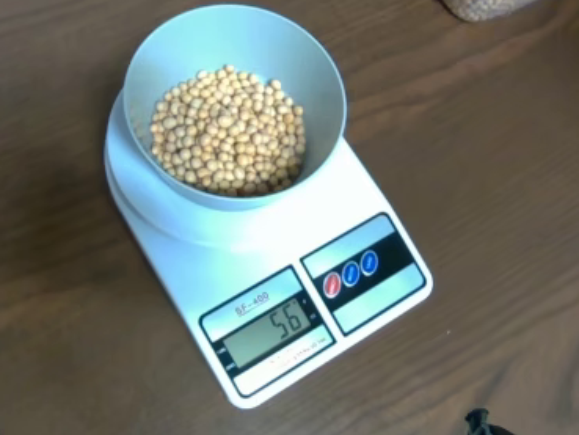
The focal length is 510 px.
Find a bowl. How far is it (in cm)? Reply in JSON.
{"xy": [222, 35], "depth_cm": 30.0}
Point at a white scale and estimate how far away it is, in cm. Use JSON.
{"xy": [291, 274], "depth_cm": 31.2}
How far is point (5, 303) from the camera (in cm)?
31.1
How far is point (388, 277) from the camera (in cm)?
32.2
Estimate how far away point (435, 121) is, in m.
0.376
